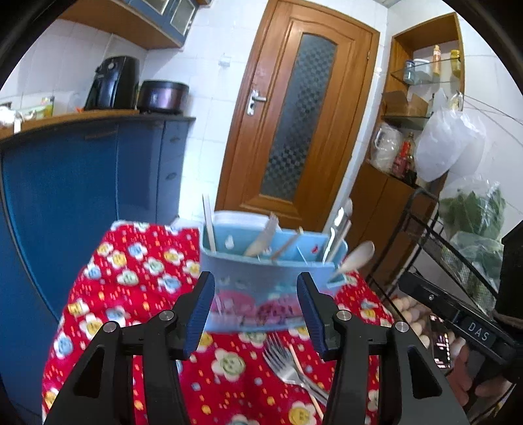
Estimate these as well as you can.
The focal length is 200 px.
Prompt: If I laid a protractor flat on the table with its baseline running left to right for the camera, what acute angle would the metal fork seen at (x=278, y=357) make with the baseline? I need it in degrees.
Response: approximately 47°

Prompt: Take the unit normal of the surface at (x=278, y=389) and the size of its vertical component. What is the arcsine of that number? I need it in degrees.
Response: approximately 90°

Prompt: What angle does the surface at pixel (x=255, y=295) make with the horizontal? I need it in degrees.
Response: approximately 88°

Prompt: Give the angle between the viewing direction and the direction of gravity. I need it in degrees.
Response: approximately 67°

